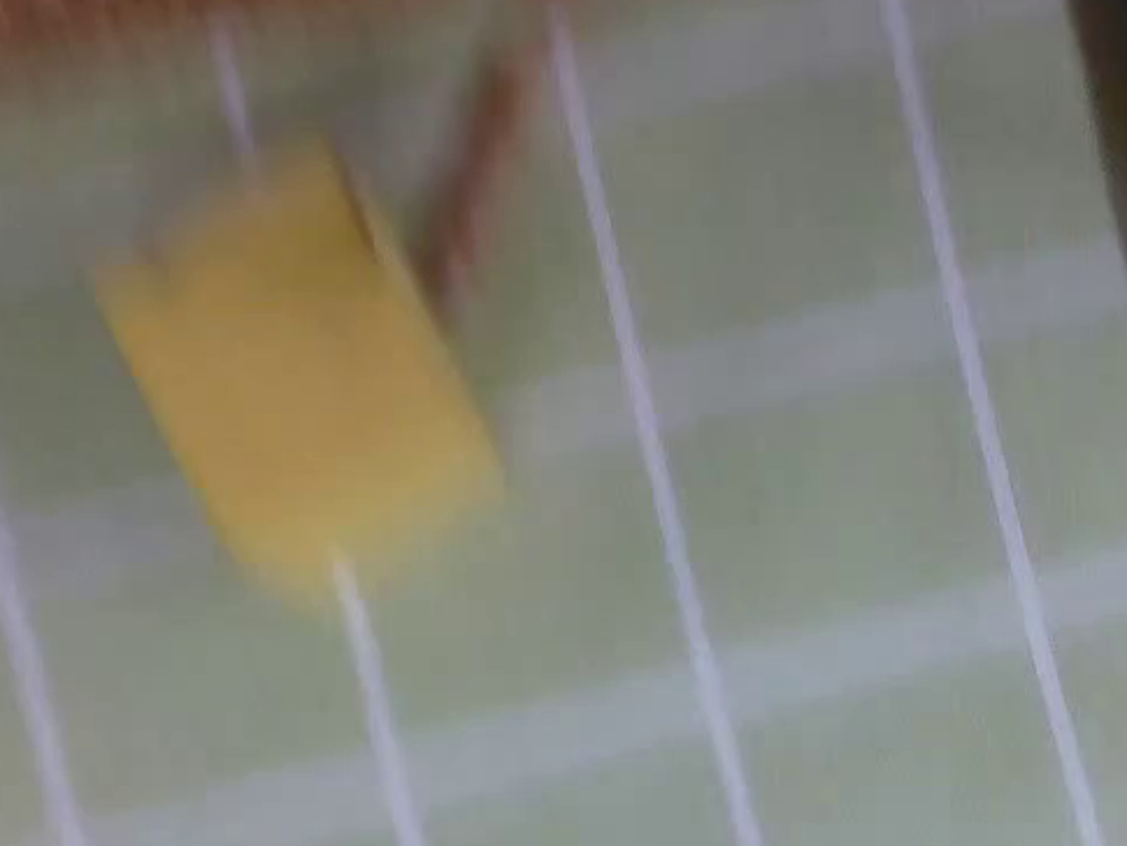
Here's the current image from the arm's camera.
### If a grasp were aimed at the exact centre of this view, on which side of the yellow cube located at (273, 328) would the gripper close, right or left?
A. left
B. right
B

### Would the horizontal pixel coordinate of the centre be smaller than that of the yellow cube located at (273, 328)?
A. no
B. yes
A

